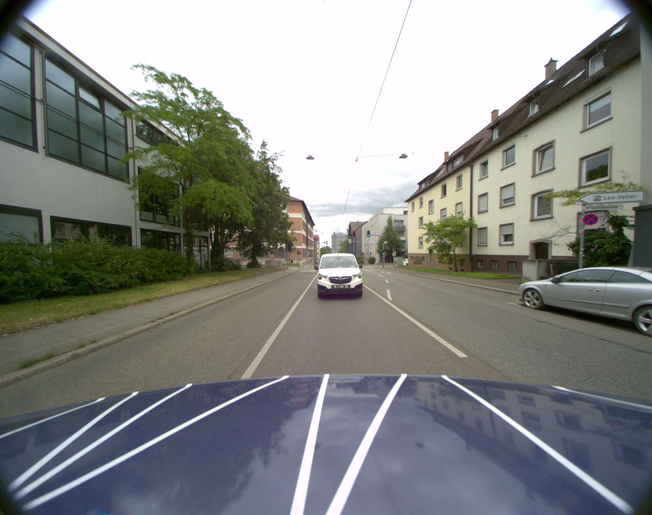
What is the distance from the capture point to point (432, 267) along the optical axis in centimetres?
3046

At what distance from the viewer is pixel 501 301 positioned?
929cm

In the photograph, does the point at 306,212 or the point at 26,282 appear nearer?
the point at 26,282

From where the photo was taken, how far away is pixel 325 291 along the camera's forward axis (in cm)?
919

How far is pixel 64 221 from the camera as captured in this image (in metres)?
10.8

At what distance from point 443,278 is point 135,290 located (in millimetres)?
20014

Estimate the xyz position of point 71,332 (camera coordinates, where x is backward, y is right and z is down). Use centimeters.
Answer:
(-527, -590, 166)

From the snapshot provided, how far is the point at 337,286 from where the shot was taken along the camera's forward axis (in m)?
8.51

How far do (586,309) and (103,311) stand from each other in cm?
1302

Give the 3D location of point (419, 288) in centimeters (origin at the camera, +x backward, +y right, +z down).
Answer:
(-1288, 517, 161)

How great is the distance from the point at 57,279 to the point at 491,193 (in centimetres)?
2631

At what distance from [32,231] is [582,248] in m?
23.1

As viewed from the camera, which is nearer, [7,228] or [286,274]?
[7,228]

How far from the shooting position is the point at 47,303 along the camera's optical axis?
308 inches

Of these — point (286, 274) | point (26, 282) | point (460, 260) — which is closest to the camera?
point (26, 282)

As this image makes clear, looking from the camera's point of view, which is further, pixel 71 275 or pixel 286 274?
pixel 286 274

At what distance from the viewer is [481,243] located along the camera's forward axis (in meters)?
20.4

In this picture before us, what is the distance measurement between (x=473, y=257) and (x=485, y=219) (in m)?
3.64

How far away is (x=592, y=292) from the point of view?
558cm

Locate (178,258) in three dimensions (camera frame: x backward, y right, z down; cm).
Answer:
(-1361, -887, -7)

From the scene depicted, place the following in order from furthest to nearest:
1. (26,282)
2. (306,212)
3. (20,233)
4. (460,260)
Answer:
(306,212), (460,260), (20,233), (26,282)

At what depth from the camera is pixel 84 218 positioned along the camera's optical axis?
1171 cm

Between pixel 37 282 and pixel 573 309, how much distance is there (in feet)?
51.5
